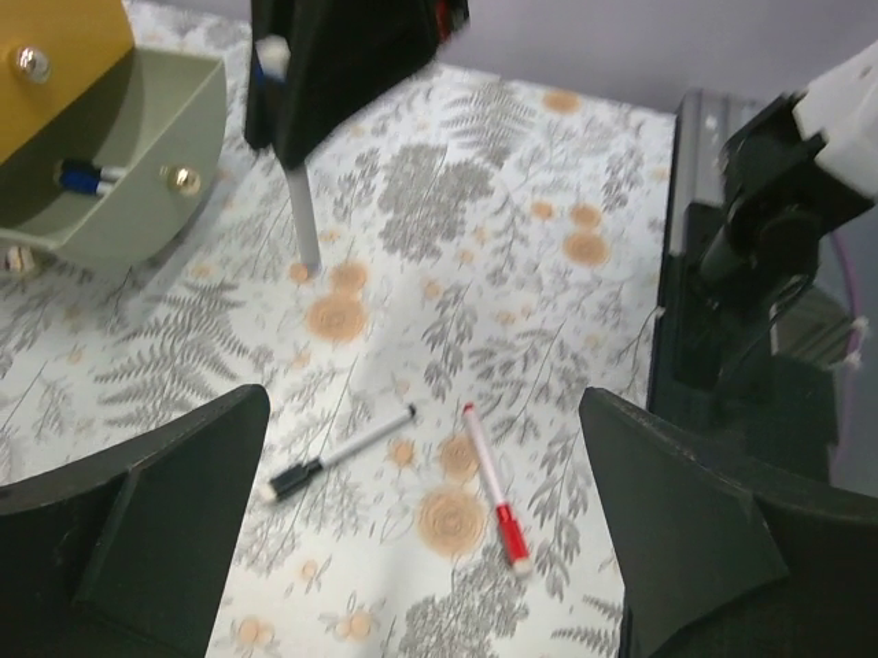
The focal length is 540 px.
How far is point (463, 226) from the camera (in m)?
0.471
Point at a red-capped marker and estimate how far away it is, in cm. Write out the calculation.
Position in the image: (511, 531)
Opposite edges: (468, 403), (525, 575)
Size in the image = √((525 − 468)² + (575 − 403)²) = 181 px
Physical size ≈ 11.1 cm
Distance = focal length × physical size / size in the image = 540 × 11.1 / 181 = 33.1 cm
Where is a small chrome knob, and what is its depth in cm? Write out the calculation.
Position in the image: (32, 65)
Opposite edges: (32, 47), (32, 81)
Size in the image = 81 − 47 = 34 px
Physical size ≈ 2.1 cm
Distance = focal length × physical size / size in the image = 540 × 2.1 / 34 = 33.4 cm
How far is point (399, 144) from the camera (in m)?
0.531
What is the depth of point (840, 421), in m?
0.380
